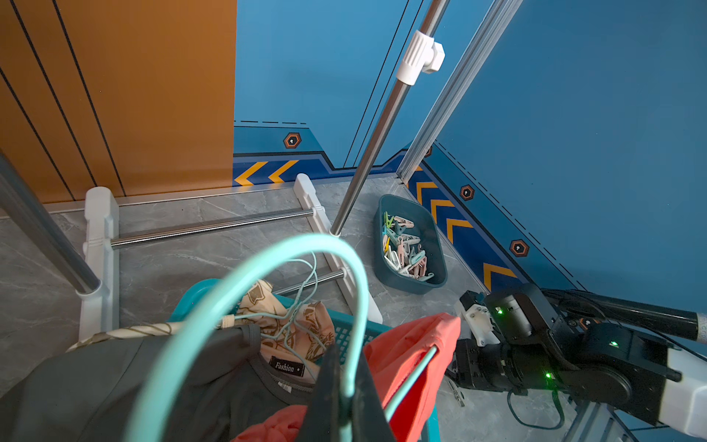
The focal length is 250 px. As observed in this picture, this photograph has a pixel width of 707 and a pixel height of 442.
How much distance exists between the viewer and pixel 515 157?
24.66 inches

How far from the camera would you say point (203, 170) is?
548 millimetres

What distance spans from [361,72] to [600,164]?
0.53m

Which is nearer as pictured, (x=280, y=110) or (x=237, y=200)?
(x=280, y=110)

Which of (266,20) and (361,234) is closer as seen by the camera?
(266,20)

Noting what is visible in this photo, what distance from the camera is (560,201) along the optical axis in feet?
1.85

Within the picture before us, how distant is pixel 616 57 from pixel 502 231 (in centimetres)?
39.1

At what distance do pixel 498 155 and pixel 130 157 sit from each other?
2.725 feet

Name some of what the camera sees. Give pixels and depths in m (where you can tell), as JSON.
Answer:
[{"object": "teal hanger", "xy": [267, 260]}, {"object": "dark teal bin", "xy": [432, 230], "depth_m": 0.666}]

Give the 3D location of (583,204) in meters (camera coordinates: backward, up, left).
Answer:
(-0.533, 0.025, -0.514)

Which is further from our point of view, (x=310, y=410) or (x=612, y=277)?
(x=612, y=277)

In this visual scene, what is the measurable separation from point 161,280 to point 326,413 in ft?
1.53

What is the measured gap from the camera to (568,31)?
0.51m

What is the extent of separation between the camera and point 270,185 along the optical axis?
2.108ft

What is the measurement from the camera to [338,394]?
2.73 inches

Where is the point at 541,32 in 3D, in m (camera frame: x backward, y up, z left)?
(-0.547, 0.382, -0.434)

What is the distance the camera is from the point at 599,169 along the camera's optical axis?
1.658ft

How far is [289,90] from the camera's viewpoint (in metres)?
0.51
